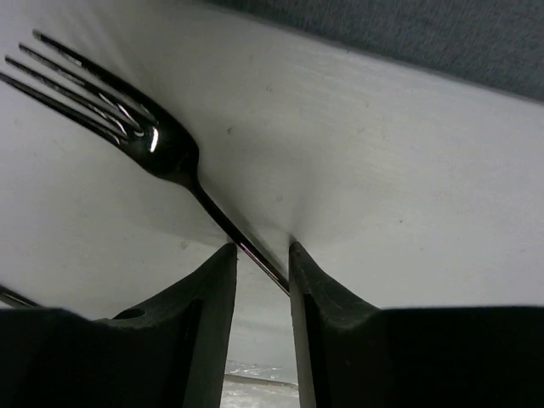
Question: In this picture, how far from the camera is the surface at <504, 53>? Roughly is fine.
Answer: About 10cm

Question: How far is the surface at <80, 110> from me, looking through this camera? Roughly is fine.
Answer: About 11cm

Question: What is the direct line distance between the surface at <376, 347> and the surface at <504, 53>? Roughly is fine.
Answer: About 11cm

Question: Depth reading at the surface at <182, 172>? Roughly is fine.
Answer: About 12cm

